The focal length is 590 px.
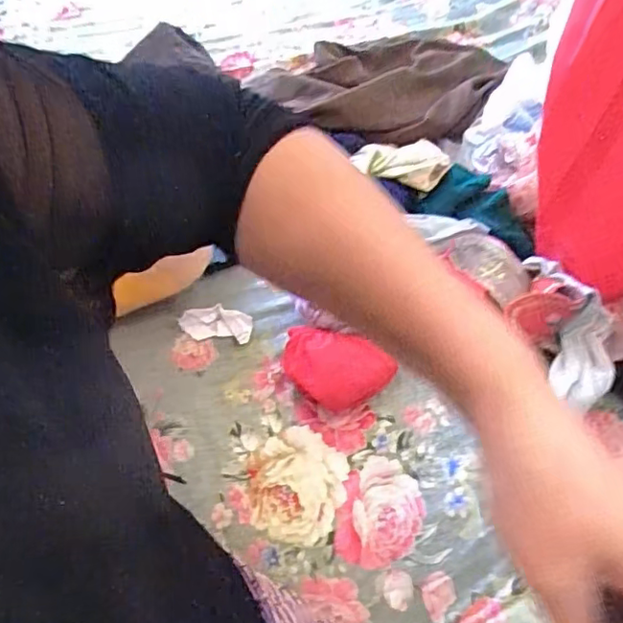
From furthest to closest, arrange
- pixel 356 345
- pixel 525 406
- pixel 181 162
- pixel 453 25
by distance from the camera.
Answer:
pixel 453 25 → pixel 356 345 → pixel 181 162 → pixel 525 406

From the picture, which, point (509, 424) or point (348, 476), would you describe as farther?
point (348, 476)

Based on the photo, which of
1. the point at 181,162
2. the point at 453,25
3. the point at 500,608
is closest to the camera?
the point at 181,162

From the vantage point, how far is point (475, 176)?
2.196 feet

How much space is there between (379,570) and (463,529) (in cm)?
8.2

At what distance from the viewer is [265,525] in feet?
1.74

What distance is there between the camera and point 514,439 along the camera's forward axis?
228 millimetres

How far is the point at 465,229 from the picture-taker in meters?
0.63

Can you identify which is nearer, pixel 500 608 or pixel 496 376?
pixel 496 376

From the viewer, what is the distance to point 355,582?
505 mm

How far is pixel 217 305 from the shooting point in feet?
2.10

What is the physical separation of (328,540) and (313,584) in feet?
0.13

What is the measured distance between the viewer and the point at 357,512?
525mm

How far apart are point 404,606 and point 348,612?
0.160 ft

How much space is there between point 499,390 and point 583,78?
1.191 feet

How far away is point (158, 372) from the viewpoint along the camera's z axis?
2.008ft

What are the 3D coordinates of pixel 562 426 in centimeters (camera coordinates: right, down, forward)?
(9.6, 4.4, 22.4)

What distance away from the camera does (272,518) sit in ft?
1.74

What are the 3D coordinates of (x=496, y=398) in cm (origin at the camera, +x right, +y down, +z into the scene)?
(7.4, 3.5, 23.5)

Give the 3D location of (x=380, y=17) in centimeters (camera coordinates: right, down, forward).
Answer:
(11.8, -49.9, 99.4)

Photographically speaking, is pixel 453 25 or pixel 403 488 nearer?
pixel 403 488

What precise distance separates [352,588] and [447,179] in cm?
45.1

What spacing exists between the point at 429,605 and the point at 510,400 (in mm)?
337
